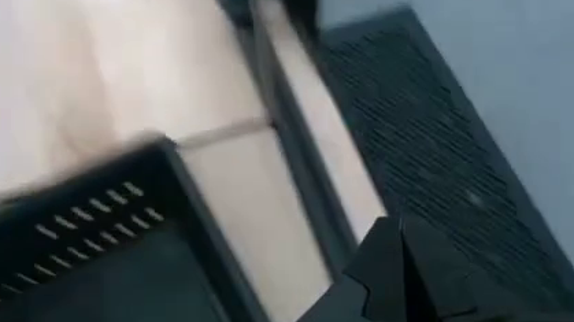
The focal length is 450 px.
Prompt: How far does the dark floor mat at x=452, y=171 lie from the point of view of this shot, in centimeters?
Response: 57 centimeters

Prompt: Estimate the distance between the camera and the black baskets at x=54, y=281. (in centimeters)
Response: 24 centimeters

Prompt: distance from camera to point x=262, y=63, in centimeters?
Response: 29 centimeters

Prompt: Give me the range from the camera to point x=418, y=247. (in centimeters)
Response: 8 centimeters

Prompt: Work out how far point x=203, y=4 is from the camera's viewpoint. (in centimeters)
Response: 34 centimeters

